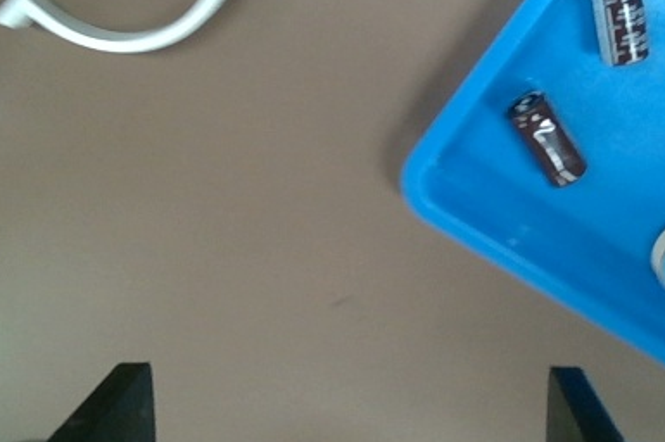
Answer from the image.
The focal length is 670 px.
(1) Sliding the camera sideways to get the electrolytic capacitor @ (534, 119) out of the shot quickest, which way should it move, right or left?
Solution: left
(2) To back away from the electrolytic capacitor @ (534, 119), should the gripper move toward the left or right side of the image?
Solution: left
